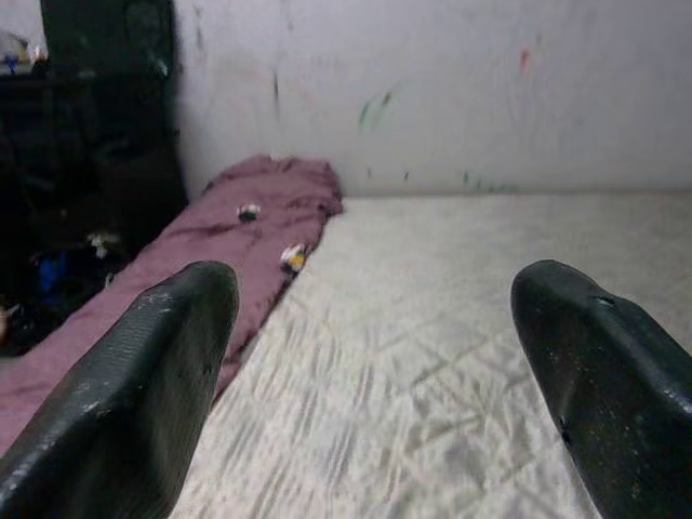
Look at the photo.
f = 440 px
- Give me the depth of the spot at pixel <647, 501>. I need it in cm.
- 6.2 centimetres.
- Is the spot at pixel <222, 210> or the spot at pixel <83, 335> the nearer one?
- The spot at pixel <83, 335>.
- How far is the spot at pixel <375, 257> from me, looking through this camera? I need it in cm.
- 100.6 centimetres.
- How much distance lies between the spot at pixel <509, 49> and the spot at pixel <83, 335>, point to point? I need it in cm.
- 119.9 centimetres.
